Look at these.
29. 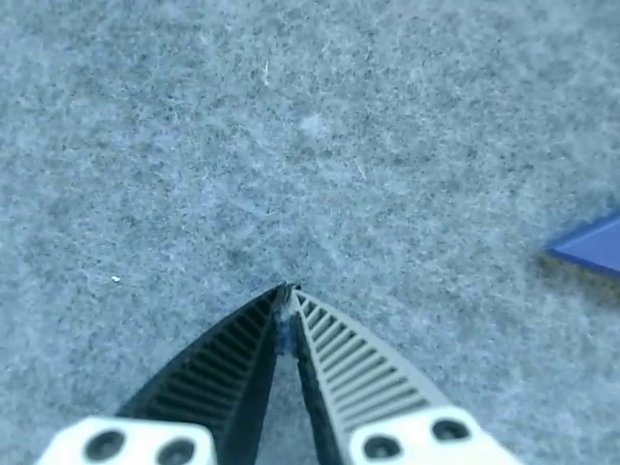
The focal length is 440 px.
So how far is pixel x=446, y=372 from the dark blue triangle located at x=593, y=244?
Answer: 5.1 cm.
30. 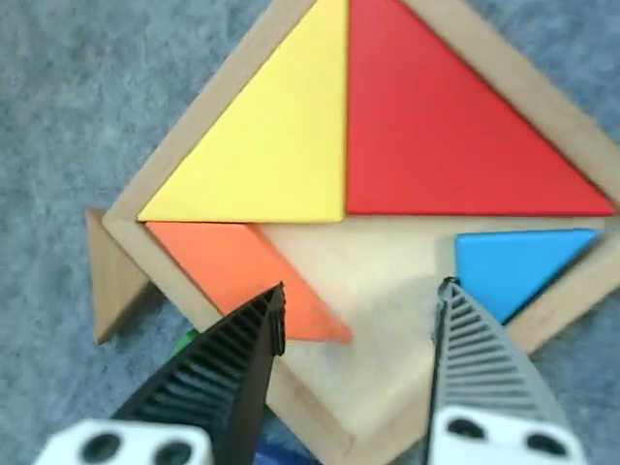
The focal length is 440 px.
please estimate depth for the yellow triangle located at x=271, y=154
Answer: 12.9 cm.
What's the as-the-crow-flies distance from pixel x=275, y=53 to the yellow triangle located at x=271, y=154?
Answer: 2.8 cm.
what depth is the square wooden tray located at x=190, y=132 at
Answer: 13.6 cm.
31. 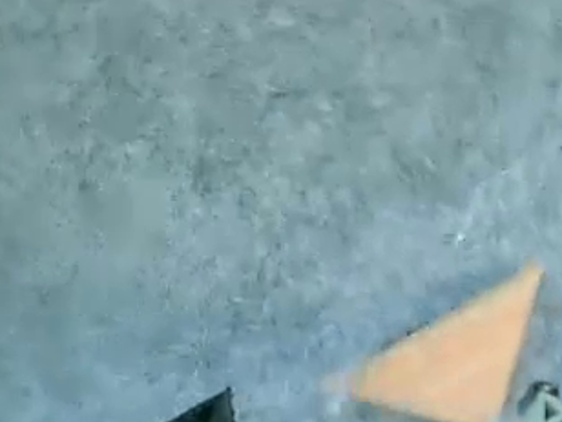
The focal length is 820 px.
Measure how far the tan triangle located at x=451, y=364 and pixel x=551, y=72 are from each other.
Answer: 6.0 cm.
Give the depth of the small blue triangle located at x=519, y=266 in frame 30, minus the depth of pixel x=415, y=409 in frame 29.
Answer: 3.5 cm.
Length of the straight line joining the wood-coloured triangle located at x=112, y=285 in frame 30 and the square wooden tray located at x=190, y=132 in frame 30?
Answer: 5.9 cm.
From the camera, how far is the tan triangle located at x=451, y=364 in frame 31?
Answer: 16.6 cm.
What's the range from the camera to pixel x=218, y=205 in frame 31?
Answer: 17.5 cm.
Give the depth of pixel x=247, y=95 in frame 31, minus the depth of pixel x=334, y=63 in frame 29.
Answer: 4.2 cm.
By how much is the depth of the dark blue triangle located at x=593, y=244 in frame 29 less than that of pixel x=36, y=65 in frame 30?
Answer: 4.5 cm.
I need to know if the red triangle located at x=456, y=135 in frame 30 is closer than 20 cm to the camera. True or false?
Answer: True.
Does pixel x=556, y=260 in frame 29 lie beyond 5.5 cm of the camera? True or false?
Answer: True.
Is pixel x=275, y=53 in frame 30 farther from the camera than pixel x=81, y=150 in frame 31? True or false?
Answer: False.
